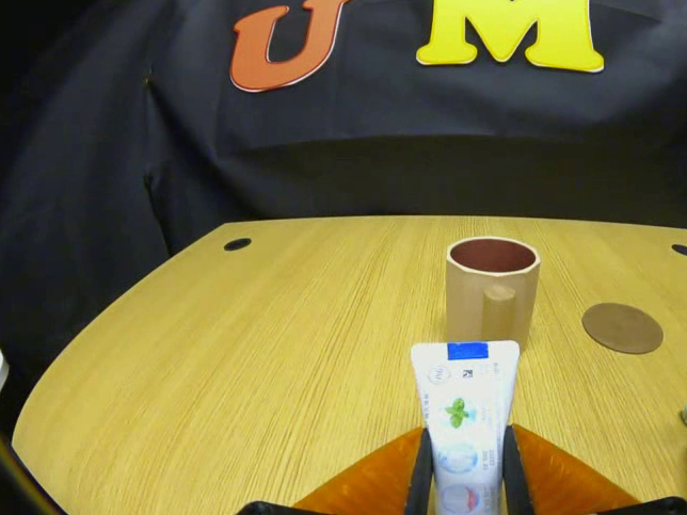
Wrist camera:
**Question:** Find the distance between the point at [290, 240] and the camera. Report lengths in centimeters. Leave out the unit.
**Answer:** 61.5

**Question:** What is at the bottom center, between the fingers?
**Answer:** It is a white tube with a blue mark at its top end and a green leaf picture.

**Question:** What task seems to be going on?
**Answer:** The gripper seems to be moving a white tube toward or into a cup.

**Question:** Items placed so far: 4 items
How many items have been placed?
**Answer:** 4 items have been placed so far.

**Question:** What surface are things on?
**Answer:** They are on a light wood-grain table with a dark cloth behind it.

